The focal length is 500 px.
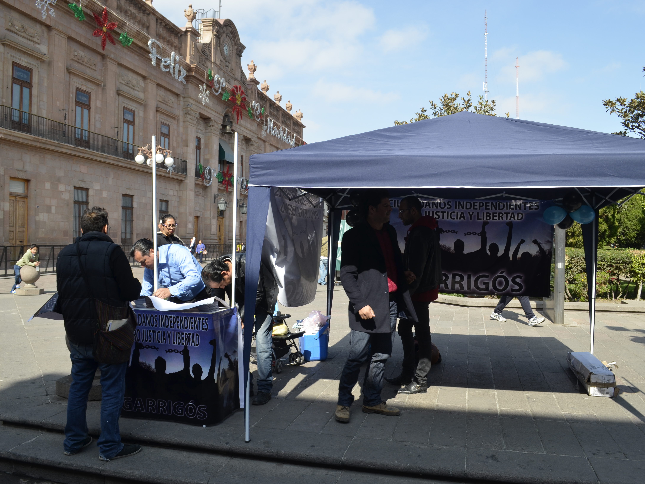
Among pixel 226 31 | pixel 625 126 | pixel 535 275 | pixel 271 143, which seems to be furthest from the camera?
pixel 271 143

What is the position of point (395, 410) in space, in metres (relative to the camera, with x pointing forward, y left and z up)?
(4.61, -0.67, -1.55)

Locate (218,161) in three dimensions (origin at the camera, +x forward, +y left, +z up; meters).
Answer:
(39.50, 8.20, 6.39)

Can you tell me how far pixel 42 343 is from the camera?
787 cm

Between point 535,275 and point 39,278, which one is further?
point 39,278

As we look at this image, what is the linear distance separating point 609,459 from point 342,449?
76.2 inches

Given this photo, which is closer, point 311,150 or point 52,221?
point 311,150

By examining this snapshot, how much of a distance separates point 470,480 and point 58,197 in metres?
24.4

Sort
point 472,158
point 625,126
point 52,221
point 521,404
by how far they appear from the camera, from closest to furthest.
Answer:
point 472,158 < point 521,404 < point 625,126 < point 52,221

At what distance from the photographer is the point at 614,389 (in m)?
5.21

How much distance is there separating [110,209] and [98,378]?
2384 centimetres

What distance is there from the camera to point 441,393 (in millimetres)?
5354

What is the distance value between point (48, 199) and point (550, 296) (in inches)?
876

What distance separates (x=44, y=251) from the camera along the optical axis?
2238cm

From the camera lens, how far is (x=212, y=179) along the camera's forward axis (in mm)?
37064

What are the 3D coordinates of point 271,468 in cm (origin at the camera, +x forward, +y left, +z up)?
(372, 38, -168)

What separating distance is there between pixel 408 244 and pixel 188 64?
103ft

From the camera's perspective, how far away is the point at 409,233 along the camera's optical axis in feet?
17.9

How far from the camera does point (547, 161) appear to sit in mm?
3959

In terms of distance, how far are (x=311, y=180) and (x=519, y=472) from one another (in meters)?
2.64

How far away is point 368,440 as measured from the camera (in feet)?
13.2

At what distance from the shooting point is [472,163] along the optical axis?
13.2 ft
